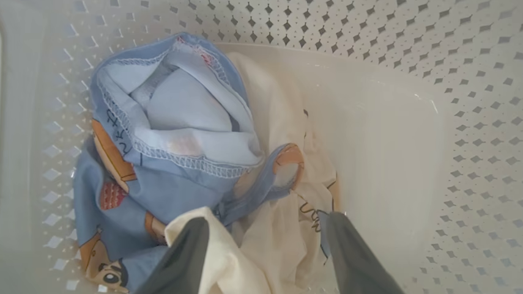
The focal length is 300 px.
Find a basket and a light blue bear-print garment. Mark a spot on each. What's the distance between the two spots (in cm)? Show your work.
Basket: at (474, 65), depth ≈ 18.0 cm
Light blue bear-print garment: at (172, 117), depth ≈ 16.3 cm
Difference in the image plane ≈ 18.1 cm
Depth difference = 18.0 - 16.3 = 1.7 cm
Distance = √(difference in the image plane² + depth difference²) = √(18.1² + 1.7²) = 18.2 cm
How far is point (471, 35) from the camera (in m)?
0.16
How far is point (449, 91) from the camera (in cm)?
20.7
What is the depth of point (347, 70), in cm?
22.1
